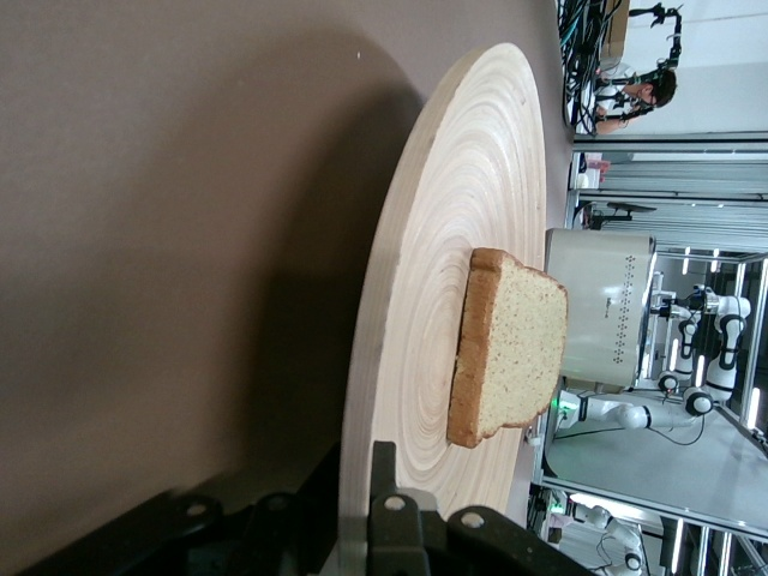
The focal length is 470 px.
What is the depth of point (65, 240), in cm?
9.0
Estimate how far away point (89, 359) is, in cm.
9.7
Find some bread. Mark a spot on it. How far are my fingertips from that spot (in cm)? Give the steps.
Where the fingertips would meet: at (358, 469), depth ≈ 16.4 cm
Bread: at (516, 306), depth ≈ 25.6 cm
Ahead = object depth - fingertip depth = 25.6 - 16.4 = 9.2 cm
Right of the fingertips ≈ 8.1 cm
Down from the fingertips ≈ -5.5 cm
Straight-line distance = √(ahead² + right² + down²) = √(9.2² + 8.1² + (-5.5)²) = 13.4 cm
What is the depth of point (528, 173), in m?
0.284
